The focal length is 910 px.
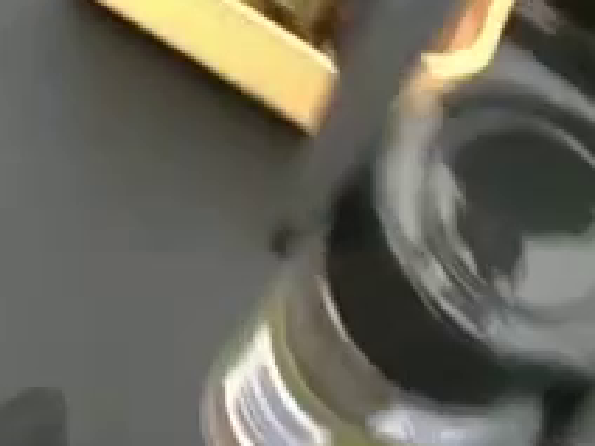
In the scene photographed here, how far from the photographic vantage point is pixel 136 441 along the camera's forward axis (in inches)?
12.63

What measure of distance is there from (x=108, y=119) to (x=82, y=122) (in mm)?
12

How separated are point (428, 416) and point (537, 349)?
0.022 meters

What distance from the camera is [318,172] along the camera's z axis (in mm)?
131

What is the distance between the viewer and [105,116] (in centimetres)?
40.1

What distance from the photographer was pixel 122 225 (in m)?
0.372

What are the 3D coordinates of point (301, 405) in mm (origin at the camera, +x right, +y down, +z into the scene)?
(1, 30, 146)

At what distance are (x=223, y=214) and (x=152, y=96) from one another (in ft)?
0.222

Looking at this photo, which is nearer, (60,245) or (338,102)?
(338,102)

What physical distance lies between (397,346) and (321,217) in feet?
0.071

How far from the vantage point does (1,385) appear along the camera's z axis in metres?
0.312

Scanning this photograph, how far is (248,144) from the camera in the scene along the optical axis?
42.6cm

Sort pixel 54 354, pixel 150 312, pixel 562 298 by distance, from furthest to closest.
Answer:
pixel 150 312, pixel 54 354, pixel 562 298

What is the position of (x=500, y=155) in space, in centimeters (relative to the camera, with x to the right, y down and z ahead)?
(2.9, -1.0, 13.2)

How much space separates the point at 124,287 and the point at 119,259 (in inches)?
0.51

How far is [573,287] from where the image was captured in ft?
0.407

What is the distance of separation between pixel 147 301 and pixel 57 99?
10.3cm

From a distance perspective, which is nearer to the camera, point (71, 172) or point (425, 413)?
point (425, 413)

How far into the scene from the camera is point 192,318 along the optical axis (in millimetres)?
360

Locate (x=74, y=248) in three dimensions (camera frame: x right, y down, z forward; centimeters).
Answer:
(-8.8, 1.0, 35.6)

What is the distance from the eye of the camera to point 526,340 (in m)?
0.117

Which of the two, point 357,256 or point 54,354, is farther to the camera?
point 54,354

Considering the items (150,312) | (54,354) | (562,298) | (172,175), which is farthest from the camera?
(172,175)
